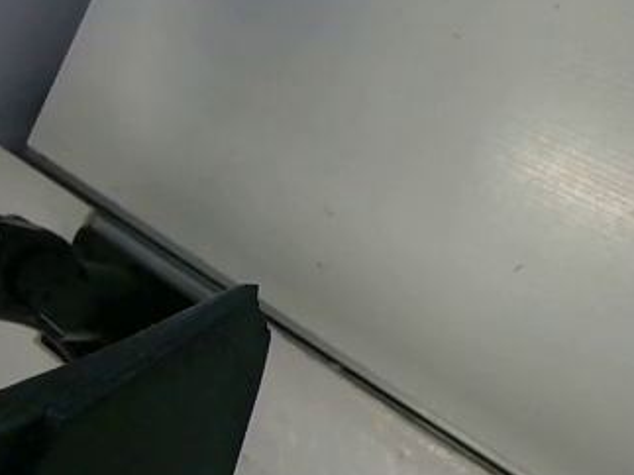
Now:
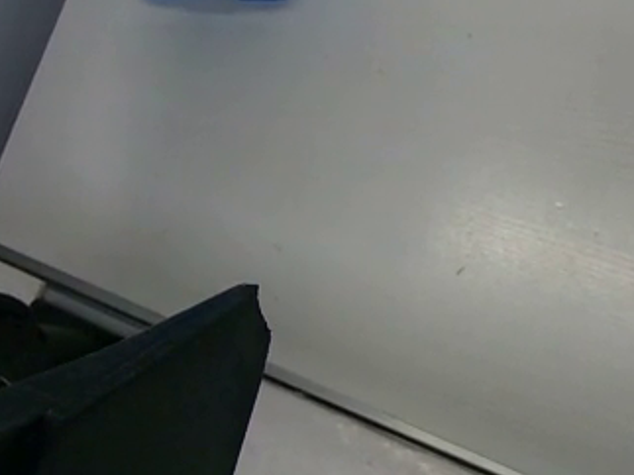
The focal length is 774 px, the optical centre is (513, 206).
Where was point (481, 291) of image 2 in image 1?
[538, 293]
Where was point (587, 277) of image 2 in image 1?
out of view
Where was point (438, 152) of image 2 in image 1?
[508, 133]
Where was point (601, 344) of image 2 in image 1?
out of view
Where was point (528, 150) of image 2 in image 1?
[607, 145]
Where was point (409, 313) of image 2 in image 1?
[459, 303]
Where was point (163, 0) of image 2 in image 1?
out of view
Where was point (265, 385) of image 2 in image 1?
[304, 354]
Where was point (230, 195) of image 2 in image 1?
[284, 146]
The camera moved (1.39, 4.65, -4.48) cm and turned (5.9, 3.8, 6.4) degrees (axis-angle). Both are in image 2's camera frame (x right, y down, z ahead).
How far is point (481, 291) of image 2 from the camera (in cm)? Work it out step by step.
In image 1: (538, 293)
Lens distortion: small
Corrected for the turn = (538, 293) rotated by (-5.9, -3.8, -6.4) degrees = (501, 374)
Disparity in y = 374 − 291 = 83 px
Pixels from centre = 374 − 206 = 168 px
Depth = (focal length × move down − pixels from centre × move ahead) / disparity = (774 × 4.65 − 168 × (-4.48)) / 83 = (3599.1 − (-752.64)) / 83 = 4351.74 / 83 = 52.4 cm
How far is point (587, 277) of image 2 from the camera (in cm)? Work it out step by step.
In image 1: out of view, so can't triangulate
Estimated depth ≈ 49.6 cm
